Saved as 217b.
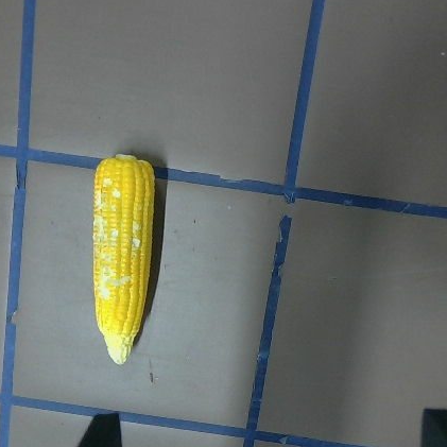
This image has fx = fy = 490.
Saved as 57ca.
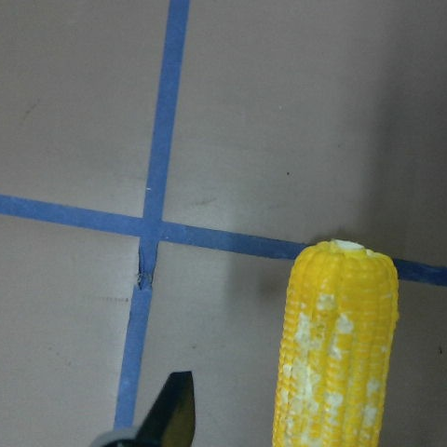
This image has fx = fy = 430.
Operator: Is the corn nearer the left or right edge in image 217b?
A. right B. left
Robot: B
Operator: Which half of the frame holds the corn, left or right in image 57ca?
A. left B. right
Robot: B
